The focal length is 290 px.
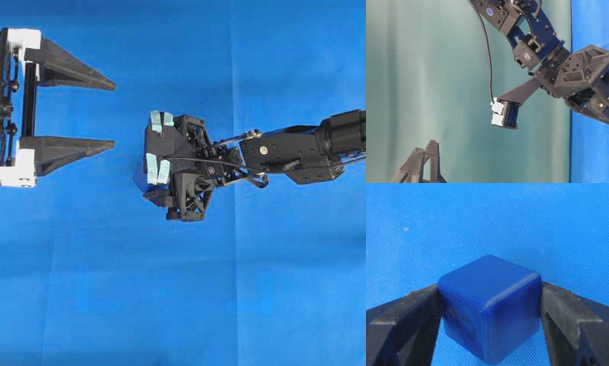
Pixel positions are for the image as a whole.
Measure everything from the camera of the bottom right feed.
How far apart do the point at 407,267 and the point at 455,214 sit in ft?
0.164

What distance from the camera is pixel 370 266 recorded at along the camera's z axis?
0.663ft

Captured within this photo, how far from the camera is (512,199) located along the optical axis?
21.2cm

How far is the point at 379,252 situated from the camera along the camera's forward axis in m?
0.204

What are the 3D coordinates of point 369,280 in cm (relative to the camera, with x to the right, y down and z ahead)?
(-8.0, 0.4, 20.0)

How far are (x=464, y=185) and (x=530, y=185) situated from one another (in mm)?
48

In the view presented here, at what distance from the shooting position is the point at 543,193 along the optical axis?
21.2cm

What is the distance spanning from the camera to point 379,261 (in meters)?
0.203

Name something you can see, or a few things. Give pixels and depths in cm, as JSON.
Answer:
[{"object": "blue block", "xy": [489, 305], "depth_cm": 12.3}]

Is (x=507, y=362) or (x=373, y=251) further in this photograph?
(x=373, y=251)

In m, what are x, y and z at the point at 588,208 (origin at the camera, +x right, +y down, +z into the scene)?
(0.072, -0.047, 0.209)

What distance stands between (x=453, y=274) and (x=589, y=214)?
115mm

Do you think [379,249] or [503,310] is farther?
[379,249]

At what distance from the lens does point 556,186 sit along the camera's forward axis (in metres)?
0.212

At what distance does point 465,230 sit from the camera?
20.8 centimetres

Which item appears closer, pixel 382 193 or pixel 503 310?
pixel 503 310

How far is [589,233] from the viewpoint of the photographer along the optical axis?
0.205 metres

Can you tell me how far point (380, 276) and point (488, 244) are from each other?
77 millimetres
